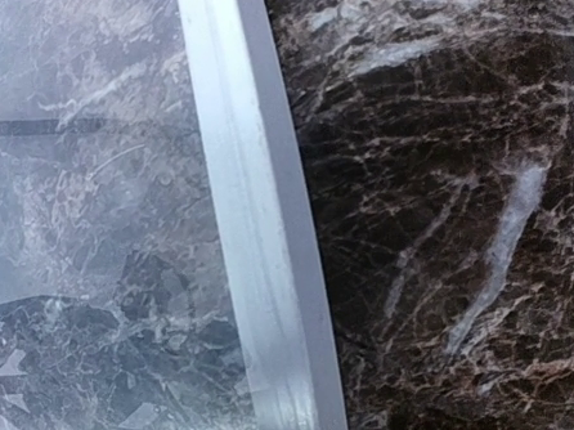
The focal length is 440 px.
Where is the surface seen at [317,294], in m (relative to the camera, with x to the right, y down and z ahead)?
(0.007, 0.017, 0.093)

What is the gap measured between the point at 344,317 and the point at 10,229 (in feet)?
0.482

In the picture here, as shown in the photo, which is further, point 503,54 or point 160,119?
point 160,119

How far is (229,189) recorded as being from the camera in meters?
0.103

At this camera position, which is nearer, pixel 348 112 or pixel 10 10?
pixel 348 112

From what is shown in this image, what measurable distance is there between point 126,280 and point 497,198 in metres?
0.104

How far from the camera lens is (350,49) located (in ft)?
0.305

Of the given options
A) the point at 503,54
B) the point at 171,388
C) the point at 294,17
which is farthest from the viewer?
the point at 171,388

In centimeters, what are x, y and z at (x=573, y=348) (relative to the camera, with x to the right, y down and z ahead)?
(5.8, 2.5, 7.3)

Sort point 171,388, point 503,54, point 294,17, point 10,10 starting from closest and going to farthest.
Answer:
1. point 503,54
2. point 294,17
3. point 171,388
4. point 10,10

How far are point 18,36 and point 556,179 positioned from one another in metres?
0.200

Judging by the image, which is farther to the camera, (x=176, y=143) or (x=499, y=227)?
(x=176, y=143)

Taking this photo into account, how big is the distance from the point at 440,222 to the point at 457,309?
18mm

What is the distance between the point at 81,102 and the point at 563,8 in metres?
0.140

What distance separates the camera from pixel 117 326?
0.131 m

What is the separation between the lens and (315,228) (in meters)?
0.099

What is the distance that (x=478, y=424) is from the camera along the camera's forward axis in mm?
82

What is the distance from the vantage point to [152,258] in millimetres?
122

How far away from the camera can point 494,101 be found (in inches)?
3.14

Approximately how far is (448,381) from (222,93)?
0.083 metres

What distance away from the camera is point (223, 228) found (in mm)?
106

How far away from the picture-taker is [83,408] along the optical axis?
0.144m

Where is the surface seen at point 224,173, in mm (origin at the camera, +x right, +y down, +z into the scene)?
(-15, -10, 104)
